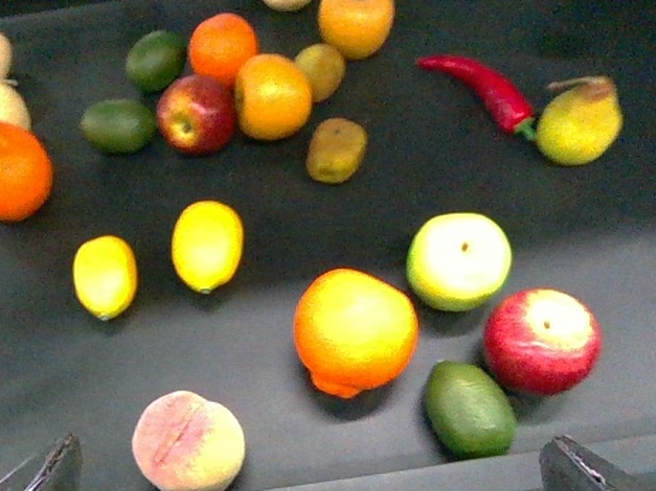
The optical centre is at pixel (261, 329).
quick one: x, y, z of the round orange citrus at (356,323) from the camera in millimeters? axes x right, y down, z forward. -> [70, -4, 416]
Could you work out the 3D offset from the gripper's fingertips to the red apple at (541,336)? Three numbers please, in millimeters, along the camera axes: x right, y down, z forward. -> [203, -17, 321]
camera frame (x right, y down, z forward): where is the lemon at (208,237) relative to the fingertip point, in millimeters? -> [-54, -105, 402]
